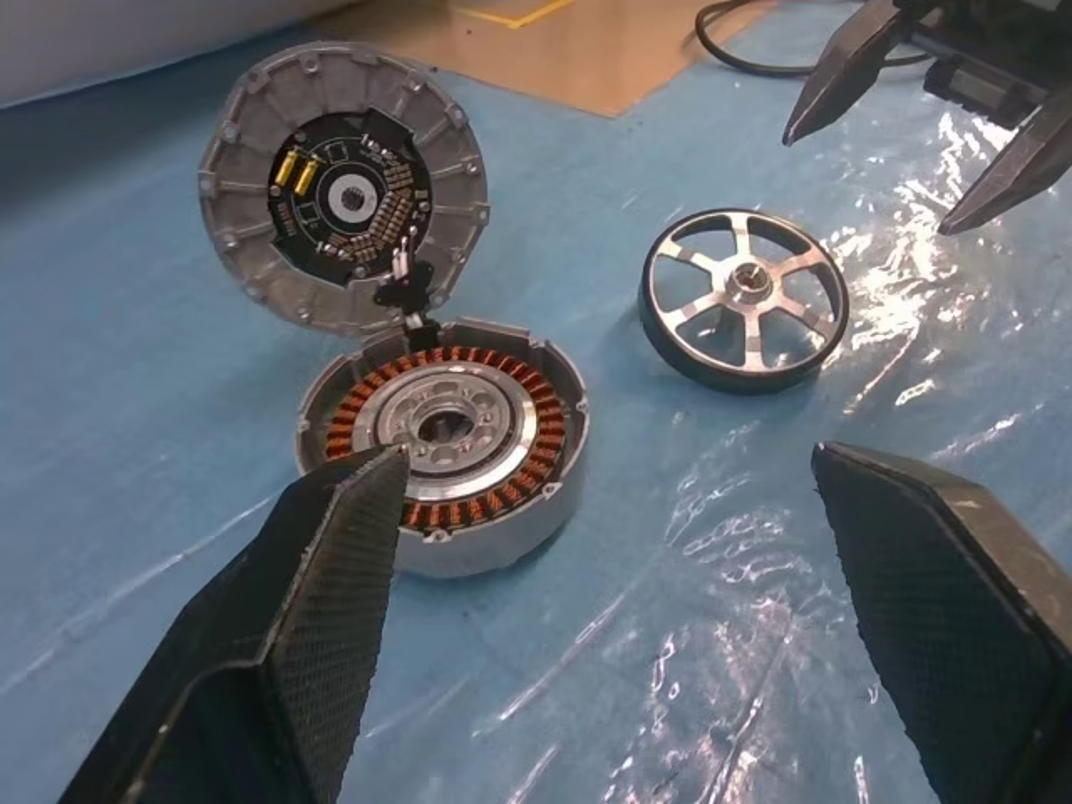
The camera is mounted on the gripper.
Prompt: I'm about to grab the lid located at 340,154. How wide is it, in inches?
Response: 3.4 inches

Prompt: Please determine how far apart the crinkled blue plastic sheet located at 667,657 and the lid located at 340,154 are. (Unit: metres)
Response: 0.184 metres

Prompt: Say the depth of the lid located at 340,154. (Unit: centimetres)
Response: 20.8 centimetres

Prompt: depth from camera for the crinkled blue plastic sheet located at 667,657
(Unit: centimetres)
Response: 19.1 centimetres

